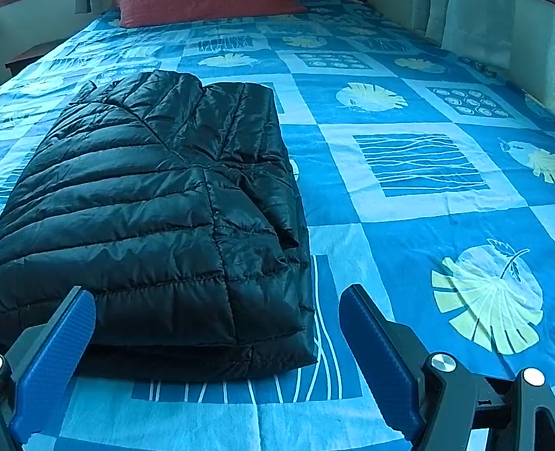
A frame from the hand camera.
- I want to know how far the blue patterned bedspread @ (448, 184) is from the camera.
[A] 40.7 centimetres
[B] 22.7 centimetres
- [A] 40.7 centimetres
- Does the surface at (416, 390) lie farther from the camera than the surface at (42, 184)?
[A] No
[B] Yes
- [A] No
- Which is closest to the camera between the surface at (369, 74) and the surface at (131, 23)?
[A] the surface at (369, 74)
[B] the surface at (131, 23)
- [A] the surface at (369, 74)
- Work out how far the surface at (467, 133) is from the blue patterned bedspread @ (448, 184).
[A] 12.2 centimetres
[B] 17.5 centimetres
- [B] 17.5 centimetres
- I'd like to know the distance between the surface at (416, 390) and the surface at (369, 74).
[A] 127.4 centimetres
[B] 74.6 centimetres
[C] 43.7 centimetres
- [B] 74.6 centimetres
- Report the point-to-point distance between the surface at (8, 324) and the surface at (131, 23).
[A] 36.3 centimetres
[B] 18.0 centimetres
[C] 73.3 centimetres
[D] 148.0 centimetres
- [D] 148.0 centimetres
